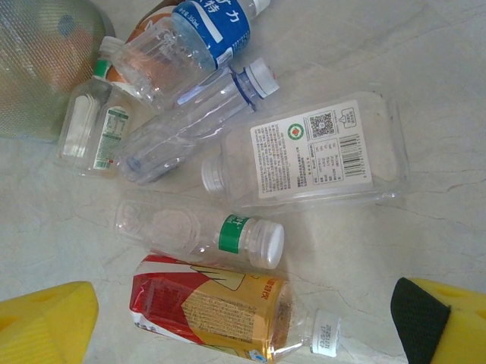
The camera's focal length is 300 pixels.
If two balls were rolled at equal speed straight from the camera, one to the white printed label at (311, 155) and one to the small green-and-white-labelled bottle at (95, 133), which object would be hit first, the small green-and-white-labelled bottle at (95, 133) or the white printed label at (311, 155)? the white printed label
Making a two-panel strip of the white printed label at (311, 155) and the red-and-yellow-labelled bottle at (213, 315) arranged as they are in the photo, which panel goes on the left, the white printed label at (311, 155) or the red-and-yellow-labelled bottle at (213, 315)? the red-and-yellow-labelled bottle
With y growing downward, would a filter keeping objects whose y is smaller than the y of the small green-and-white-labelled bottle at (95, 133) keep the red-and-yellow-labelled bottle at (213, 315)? no
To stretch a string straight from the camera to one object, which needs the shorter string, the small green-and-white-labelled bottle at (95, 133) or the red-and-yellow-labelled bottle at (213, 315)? the red-and-yellow-labelled bottle
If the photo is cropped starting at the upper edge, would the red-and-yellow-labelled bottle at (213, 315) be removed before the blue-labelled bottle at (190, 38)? no
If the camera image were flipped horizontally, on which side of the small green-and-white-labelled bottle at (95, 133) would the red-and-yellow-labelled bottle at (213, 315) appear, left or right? left
